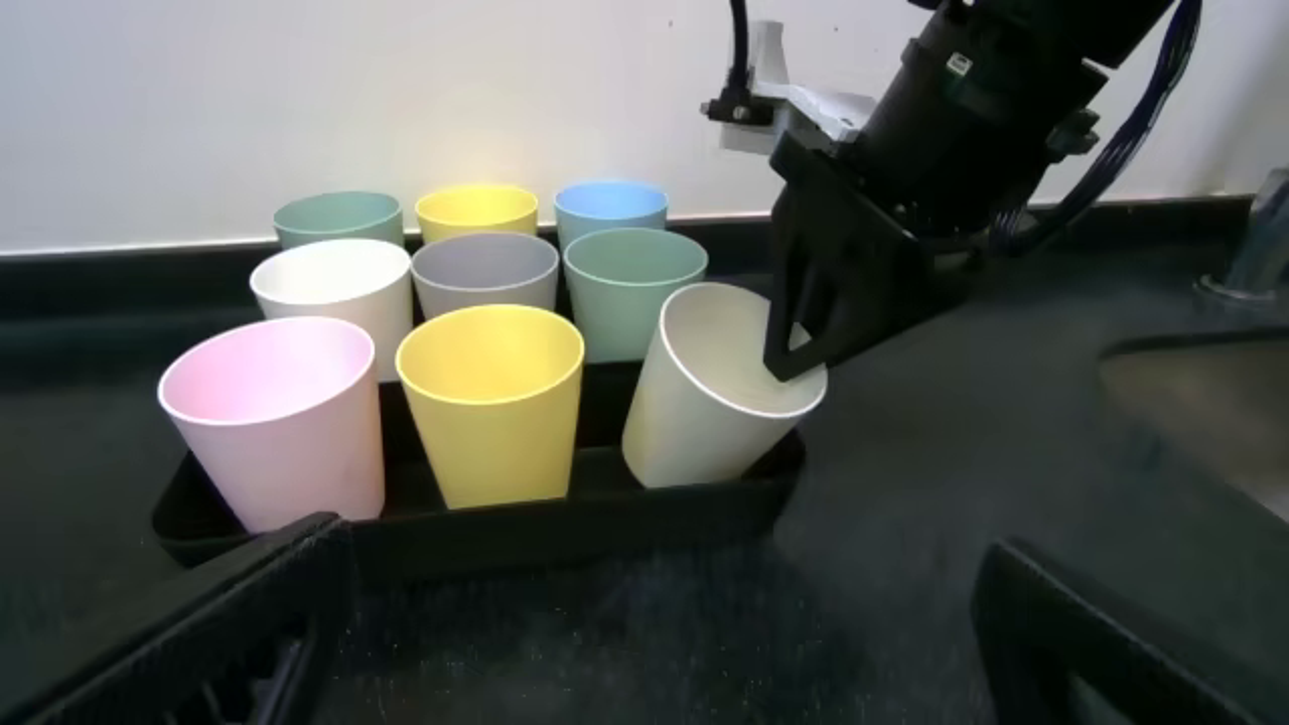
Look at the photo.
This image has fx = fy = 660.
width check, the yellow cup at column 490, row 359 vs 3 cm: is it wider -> Yes.
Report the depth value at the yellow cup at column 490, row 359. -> 28.9 cm.
